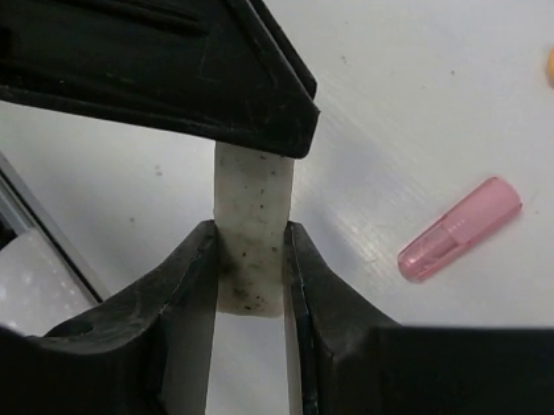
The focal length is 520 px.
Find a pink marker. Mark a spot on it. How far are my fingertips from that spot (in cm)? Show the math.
Where the fingertips would meet: pixel (250, 236), depth ≈ 14.9 cm
Pink marker: pixel (458, 229), depth ≈ 31.9 cm
Forward = object depth − fingertip depth = 31.9 − 14.9 = 17.0 cm
Right of the fingertips ≈ 12.1 cm
Down from the fingertips ≈ 1.8 cm
Straight-line distance = √(forward² + right² + down²) = √(17.0² + 12.1² + 1.8²) = 20.9 cm
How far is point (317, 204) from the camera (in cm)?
35.1
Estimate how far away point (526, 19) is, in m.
0.36
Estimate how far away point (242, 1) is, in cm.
11.2
